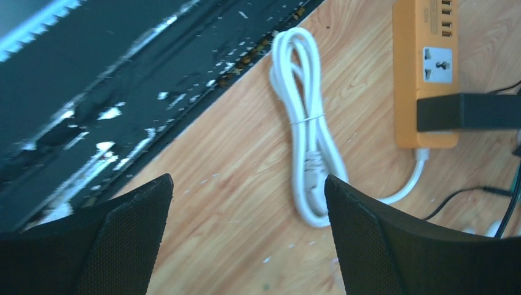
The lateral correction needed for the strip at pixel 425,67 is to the right.
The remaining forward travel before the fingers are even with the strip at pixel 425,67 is 5.5 inches.
